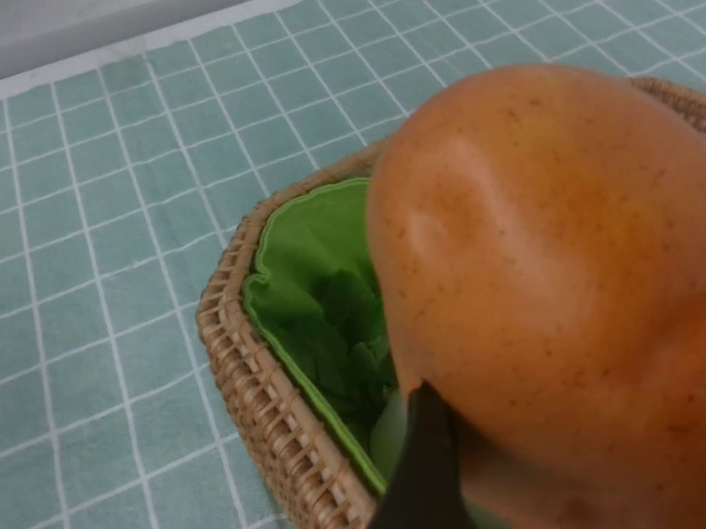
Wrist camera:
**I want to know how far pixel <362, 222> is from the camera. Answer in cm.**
30.0

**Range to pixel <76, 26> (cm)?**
66.7

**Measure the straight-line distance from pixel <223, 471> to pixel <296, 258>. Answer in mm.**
131

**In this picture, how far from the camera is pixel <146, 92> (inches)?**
23.2

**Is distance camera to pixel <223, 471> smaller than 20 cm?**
no

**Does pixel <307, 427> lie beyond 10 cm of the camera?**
yes

